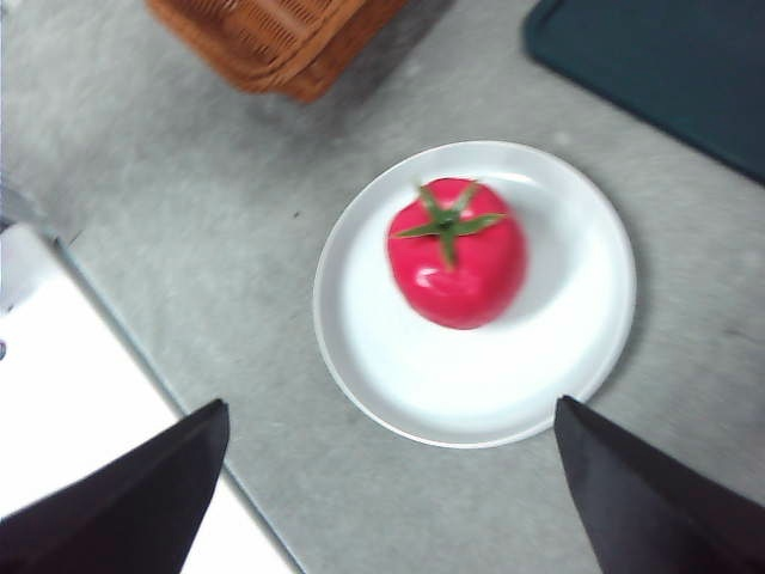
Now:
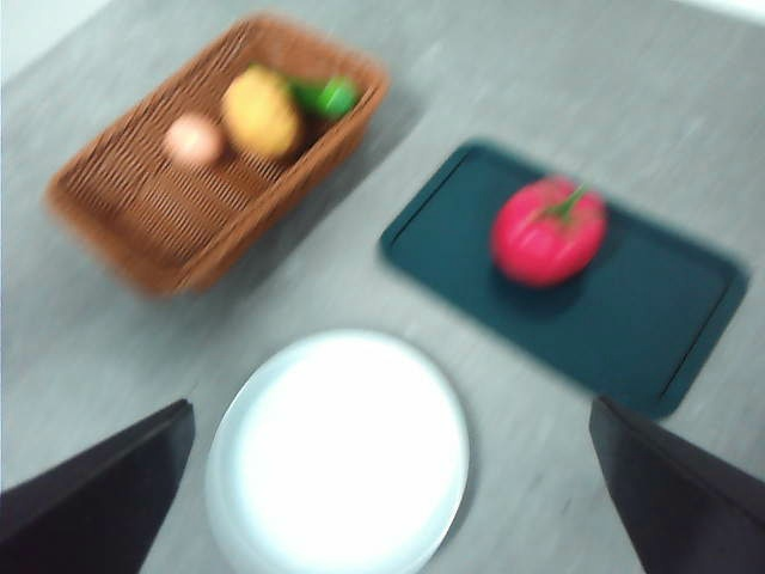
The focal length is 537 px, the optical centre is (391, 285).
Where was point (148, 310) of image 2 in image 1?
[255, 125]
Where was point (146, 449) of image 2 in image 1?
on the gripper
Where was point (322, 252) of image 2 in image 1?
[450, 49]
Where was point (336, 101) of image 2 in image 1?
out of view
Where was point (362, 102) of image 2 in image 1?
out of view
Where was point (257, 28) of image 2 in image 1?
out of view
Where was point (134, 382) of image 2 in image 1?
[240, 201]
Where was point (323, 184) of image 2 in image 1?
out of view
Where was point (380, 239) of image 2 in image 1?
[527, 24]
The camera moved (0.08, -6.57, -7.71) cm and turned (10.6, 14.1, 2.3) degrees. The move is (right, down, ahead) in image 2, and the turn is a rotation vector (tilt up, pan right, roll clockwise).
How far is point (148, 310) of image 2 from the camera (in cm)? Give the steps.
Match in image 1: (255, 125)
Lens distortion: small
Corrected for the turn = (255, 125) rotated by (-10.6, -14.1, -2.3) degrees = (105, 227)
Disparity in y = 227 - 310 = -83 px
Pixels from centre = 227 - 285 = -58 px
Depth = (focal length * move down - pixels from centre * move ahead) / disparity = (537 * (-6.57) - (-58) * (-7.71)) / (-83) = (-3528.09 - 447.18) / (-83) = -3975.27 / (-83) = 47.9 cm
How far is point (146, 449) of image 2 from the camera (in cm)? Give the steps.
Match in image 1: it moves with the camera, so can't triangulate
Depth ~ 10.2 cm
